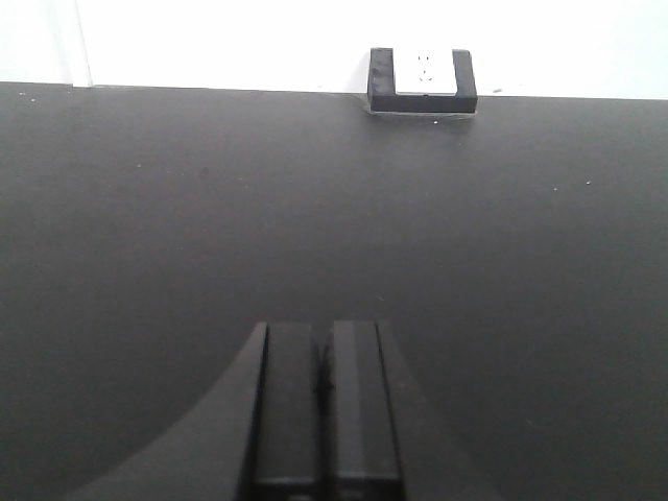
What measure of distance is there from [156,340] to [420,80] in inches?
21.49

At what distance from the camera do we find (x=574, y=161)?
599 mm

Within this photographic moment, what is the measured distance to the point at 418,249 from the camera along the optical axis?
1.406ft

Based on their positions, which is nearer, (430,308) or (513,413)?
(513,413)

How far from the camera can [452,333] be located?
0.342m

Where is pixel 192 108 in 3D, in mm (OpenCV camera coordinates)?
(-180, -166, 721)

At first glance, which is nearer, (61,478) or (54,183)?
(61,478)

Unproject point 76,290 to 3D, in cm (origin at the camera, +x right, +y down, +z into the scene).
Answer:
(-17.4, 4.5, 37.0)

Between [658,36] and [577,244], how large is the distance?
20.10 inches

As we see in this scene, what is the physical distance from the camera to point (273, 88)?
31.69 inches

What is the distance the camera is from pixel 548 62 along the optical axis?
0.784 metres

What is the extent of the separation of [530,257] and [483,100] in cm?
42.8

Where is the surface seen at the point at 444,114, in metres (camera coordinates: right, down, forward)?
(0.173, -0.159, 0.727)

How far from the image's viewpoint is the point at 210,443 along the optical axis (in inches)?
3.01

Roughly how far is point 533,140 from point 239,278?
44.7 centimetres

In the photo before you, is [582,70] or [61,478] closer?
[61,478]

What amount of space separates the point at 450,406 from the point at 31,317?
0.272m

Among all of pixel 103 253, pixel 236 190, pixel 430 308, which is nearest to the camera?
pixel 430 308

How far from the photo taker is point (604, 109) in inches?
30.04

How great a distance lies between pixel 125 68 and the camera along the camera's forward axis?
790mm

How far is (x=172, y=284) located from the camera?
1.244 feet

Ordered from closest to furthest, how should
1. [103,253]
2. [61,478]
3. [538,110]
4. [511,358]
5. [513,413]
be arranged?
[61,478] → [513,413] → [511,358] → [103,253] → [538,110]

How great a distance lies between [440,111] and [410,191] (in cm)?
25.5
